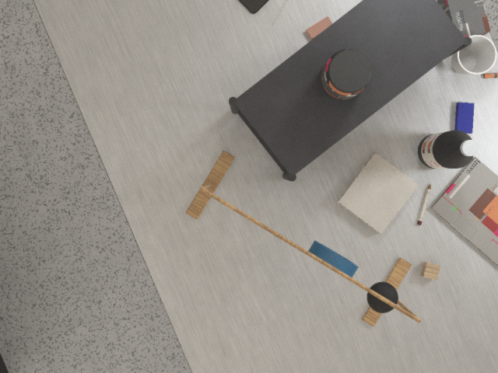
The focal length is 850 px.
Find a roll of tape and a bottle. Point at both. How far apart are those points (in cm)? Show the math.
Roll of tape: pixel (333, 259), depth ≈ 153.4 cm
Bottle: pixel (447, 150), depth ≈ 165.2 cm
Offset across the image ≈ 30.6 cm
Depth offset = 165.2 − 153.4 = 11.8 cm
Distance = √(offset across the image² + depth offset²) = √(30.6² + 11.8²) = 32.8 cm
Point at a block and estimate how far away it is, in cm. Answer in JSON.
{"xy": [430, 270], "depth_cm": 184.3}
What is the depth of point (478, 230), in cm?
186.0
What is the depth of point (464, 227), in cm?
185.9
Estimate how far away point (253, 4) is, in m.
1.855
